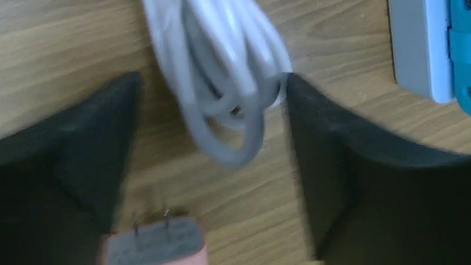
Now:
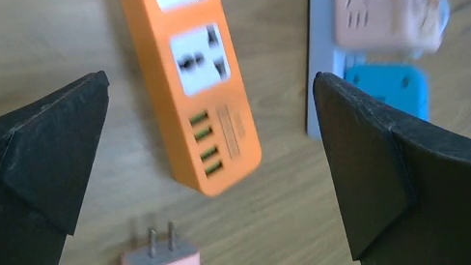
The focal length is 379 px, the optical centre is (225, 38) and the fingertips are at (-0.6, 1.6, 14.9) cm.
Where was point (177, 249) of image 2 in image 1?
[178, 239]
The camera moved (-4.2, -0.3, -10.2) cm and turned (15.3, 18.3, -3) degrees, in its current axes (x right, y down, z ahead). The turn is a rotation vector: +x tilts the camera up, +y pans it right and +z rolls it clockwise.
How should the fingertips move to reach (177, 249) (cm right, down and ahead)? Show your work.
Match in image 1: (178, 239)
Lens distortion: small
Corrected for the turn = (178, 239) rotated by (-15.3, -18.3, 3) degrees = (-1, 425)
Shift in x = -1 - 177 = -178 px
Pixels from centre = -1 - 225 = -226 px
Depth = (focal length * move right - pixels from centre * move ahead) / shift = (379 * (-4.2) - (-226) * (-10.2)) / (-178) = (-1591.8 - 2305.2) / (-178) = -3897 / (-178) = 21.9 cm
Right of the camera = (x - centre x) * depth / focal length = (177 - 225) * 21.9 / 379 = -2.8 cm
Down from the camera = (y - centre y) * depth / focal length = (249 - 38) * 21.9 / 379 = 12.2 cm
Offset = (right, down, depth) - fingertips = (-2.8, 12.2, 21.9) - (-0.6, 1.6, 14.9) = (-2.2, 10.6, 7.0) cm
Is that point where the fingertips would close? no
